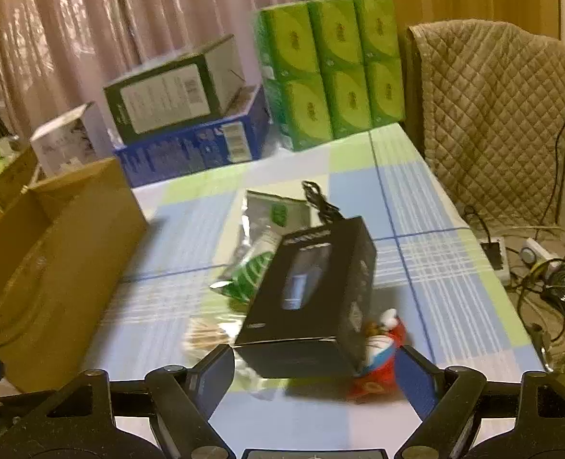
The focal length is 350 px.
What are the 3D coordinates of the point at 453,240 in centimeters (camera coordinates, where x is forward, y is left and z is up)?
(37.7, -19.4, -1.0)

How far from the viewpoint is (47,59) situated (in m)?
1.401

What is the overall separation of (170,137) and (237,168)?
138mm

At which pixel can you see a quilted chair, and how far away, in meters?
[488, 116], 0.677 meters

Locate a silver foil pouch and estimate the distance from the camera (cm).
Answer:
[268,231], 38.9 cm

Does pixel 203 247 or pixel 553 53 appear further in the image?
pixel 553 53

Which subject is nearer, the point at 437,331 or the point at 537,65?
the point at 437,331

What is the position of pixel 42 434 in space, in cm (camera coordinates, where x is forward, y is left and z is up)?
(5.2, 5.0, -3.9)

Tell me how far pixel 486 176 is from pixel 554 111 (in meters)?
0.250

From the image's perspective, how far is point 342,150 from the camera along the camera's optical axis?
611 mm

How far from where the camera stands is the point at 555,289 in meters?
0.598

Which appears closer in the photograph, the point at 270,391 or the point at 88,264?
the point at 270,391

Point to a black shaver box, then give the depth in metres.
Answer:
(311, 299), 0.238 metres

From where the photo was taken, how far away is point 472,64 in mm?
626

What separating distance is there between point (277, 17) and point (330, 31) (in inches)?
3.72

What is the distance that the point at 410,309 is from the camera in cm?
31.6

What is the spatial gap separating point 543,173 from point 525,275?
27.5 cm

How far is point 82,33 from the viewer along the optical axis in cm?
134.8

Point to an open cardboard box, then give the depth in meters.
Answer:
[37, 270], 0.306 meters

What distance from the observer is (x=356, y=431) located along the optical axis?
23.3 centimetres

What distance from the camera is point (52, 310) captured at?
319 millimetres
